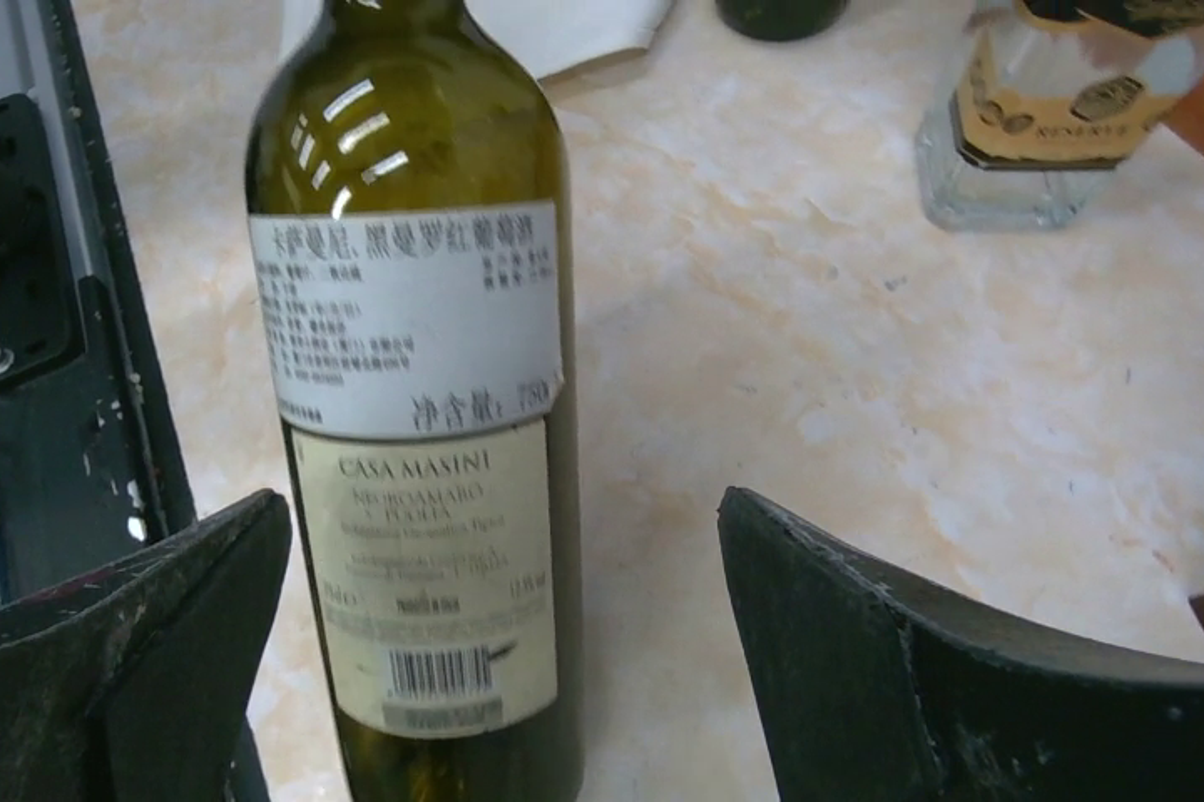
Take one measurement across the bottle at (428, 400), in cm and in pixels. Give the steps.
Actual size ~ 6.5 cm
Edge pixels: (280, 406), (574, 396)
Size in the image = sqrt((574 - 280)**2 + (406 - 396)**2) = 294 px
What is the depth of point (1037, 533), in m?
0.258
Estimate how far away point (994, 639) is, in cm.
7.5
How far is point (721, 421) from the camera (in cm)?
29.2
